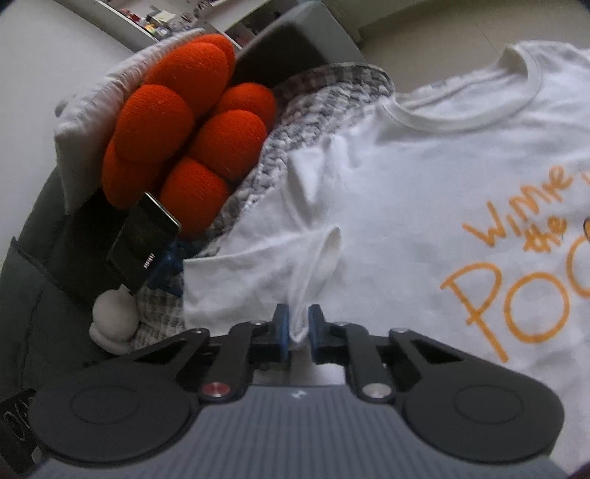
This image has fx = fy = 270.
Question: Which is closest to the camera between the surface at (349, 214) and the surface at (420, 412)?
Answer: surface at (420, 412)

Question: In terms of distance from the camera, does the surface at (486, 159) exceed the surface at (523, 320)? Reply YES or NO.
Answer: YES

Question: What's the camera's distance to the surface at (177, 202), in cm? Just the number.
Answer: 37.0

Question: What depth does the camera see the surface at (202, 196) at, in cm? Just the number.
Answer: 36.8

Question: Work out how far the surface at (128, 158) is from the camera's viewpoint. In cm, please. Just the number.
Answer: 33.5

